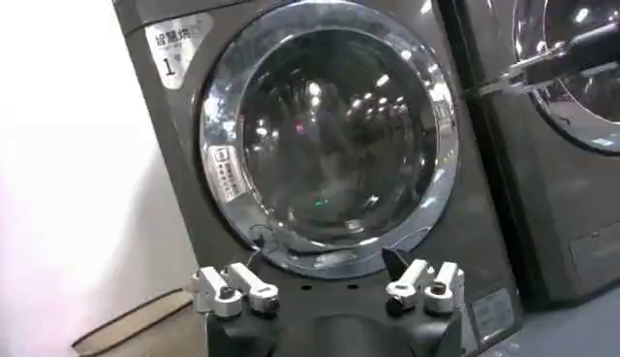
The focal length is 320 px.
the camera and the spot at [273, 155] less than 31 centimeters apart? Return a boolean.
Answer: false
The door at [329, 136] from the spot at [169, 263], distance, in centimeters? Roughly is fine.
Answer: The distance is about 105 centimeters.
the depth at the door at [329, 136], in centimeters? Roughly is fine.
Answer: I'd estimate 69 centimeters.
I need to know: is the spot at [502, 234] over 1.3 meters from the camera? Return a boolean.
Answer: false
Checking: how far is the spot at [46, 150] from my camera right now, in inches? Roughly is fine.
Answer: 50 inches or so.
